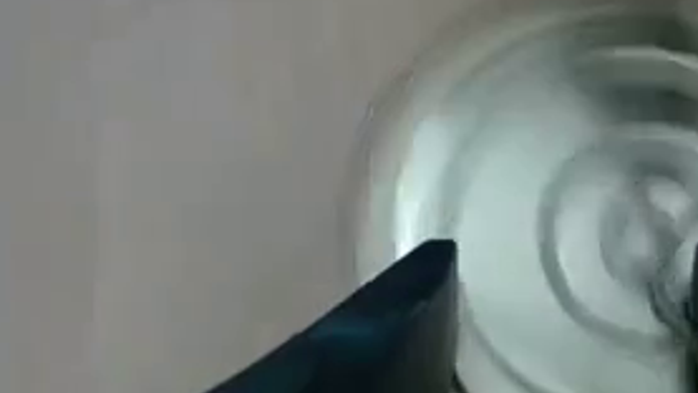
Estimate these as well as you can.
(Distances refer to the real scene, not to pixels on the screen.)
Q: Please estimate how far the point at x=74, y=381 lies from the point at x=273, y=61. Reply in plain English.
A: The distance of the point at x=74, y=381 from the point at x=273, y=61 is about 7.4 cm.
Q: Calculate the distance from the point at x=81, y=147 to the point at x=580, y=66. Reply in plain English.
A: Between the point at x=81, y=147 and the point at x=580, y=66, the distance is 11.2 cm.
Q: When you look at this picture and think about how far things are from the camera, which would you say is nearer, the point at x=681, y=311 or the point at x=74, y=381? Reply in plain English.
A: Between the point at x=74, y=381 and the point at x=681, y=311, the nearer to the camera turns out to be the point at x=681, y=311.
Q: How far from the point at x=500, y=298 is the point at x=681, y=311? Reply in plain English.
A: As the crow flies, the point at x=681, y=311 to the point at x=500, y=298 is 2.4 cm.
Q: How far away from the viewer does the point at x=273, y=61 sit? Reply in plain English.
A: The point at x=273, y=61 appears at a camera distance of 18.3 cm.
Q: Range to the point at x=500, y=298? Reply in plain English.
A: The depth of the point at x=500, y=298 is 10.8 cm.
